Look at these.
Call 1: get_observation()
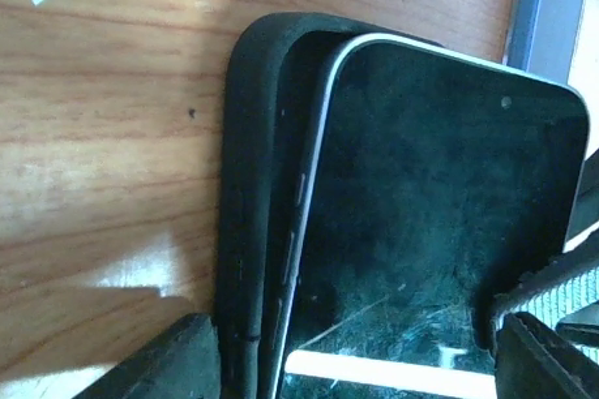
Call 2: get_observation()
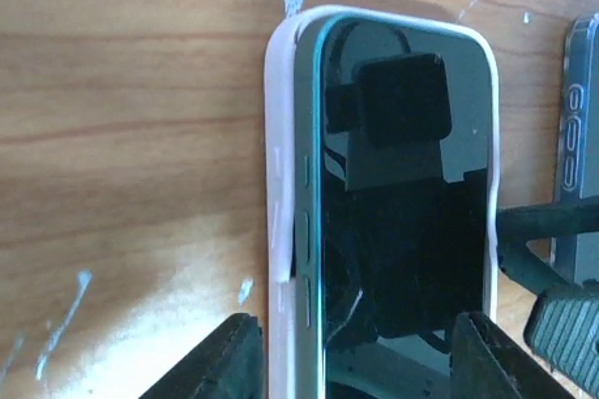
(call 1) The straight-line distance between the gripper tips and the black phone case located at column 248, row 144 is 4.2 cm.
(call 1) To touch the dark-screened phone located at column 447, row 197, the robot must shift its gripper 2.0 cm right, 1.5 cm up and 3.0 cm forward.
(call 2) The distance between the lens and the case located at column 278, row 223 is 11.9 cm.
